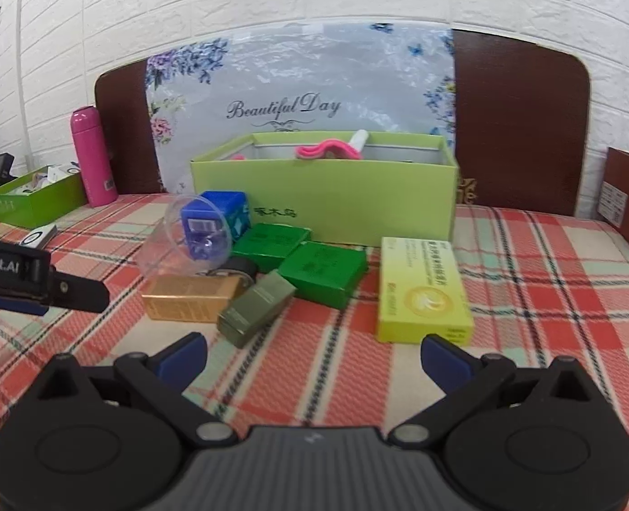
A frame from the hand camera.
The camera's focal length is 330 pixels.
Q: If I drew a straight line from the open lime-green cardboard box at (324,196) to the point at (560,206), how long would it be? Round it.
A: They're about 0.36 metres apart.
Q: How far off is the open lime-green cardboard box at (324,196) from whoever took this picture? Round it.
A: About 0.32 metres.
Q: Estimate the camera's range to the point at (561,218). Round it.
A: Depth: 0.37 metres.
Q: Based on this photo, what's the distance between the small olive-green carton at (255,306) and the flat yellow medicine carton at (422,295)? Round it.
A: My estimate is 0.12 metres.
